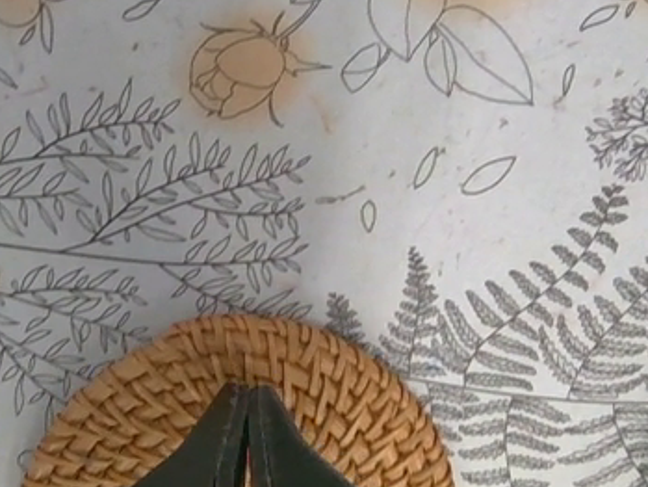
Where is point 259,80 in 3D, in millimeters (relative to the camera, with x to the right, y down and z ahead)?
(-13, -32, 145)

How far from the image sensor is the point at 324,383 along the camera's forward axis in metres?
0.15

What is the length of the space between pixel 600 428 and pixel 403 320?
0.06m

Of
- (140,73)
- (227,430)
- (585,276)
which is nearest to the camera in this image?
(227,430)

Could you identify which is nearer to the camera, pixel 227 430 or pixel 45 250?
pixel 227 430

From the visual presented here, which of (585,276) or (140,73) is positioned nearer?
(140,73)

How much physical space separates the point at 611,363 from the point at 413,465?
5.1 cm

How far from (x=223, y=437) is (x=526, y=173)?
0.285ft

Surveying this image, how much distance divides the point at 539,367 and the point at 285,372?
58mm

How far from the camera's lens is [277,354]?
15.0cm

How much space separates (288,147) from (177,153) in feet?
0.07

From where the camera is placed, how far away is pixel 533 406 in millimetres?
167

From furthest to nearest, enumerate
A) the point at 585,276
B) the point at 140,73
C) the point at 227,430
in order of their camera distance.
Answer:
the point at 585,276 > the point at 140,73 > the point at 227,430

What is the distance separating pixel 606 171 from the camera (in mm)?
159

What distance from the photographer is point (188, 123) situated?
14.5 cm

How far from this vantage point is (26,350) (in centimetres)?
14.8

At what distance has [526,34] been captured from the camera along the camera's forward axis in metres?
0.15

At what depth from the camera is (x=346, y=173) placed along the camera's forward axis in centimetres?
15.1

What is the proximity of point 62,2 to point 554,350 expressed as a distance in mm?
126

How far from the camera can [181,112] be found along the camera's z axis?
14.4cm

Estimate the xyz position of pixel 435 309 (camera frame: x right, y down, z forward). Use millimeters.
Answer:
(24, 15, 159)

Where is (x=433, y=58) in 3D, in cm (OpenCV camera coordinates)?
(2.1, -3.6, 14.9)

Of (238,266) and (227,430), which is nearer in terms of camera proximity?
(227,430)
